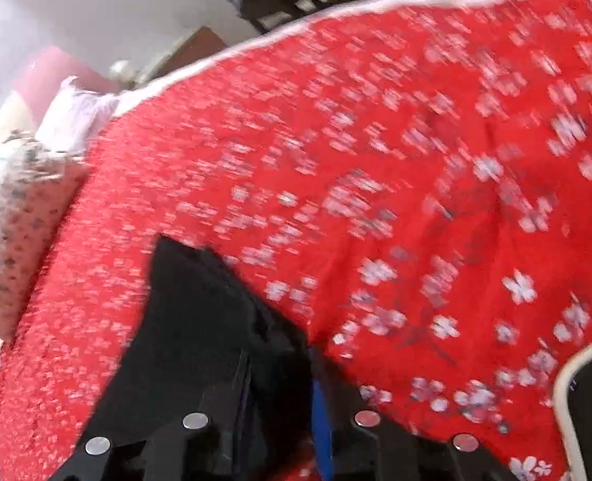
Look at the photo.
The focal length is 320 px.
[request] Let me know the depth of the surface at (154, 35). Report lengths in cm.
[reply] 136.0 cm
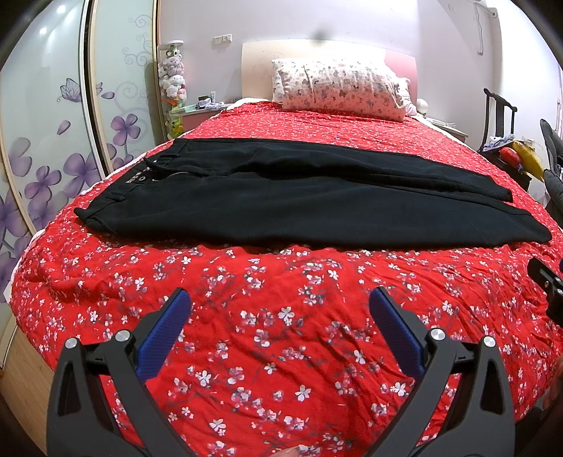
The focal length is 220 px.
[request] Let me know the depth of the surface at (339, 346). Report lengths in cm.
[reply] 12.2 cm
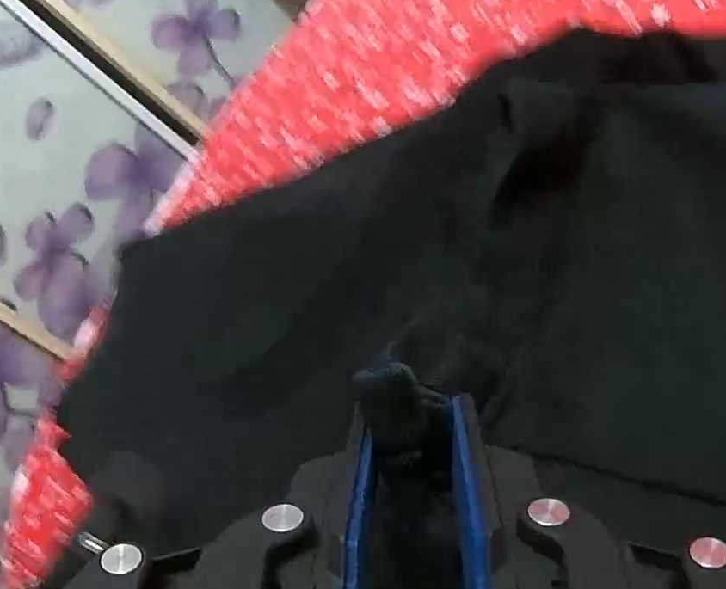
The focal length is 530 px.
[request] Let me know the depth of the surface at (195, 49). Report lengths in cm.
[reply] 157.4 cm
